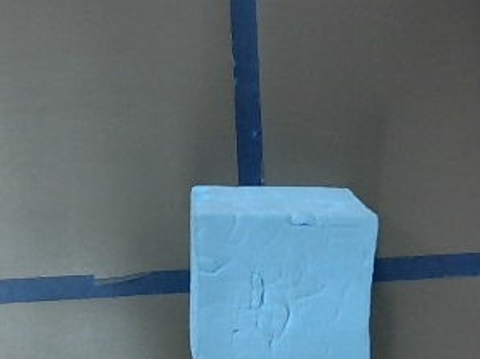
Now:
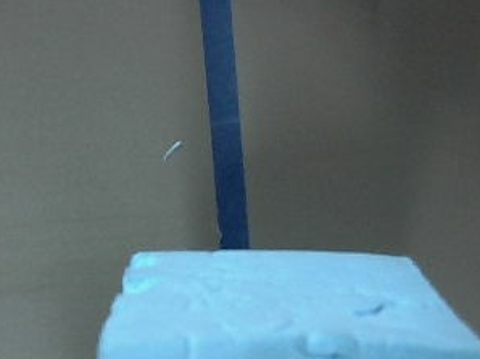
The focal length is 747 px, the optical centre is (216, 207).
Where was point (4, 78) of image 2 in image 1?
out of view
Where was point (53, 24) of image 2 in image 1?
out of view
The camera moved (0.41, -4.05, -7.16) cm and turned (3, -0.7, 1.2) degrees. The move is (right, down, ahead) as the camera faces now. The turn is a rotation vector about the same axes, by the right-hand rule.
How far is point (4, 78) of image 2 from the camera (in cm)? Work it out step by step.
In image 1: out of view, so can't triangulate
Estimated depth ≈ 23.9 cm
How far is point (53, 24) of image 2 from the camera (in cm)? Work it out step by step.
In image 1: out of view, so can't triangulate
Estimated depth ≈ 23.7 cm
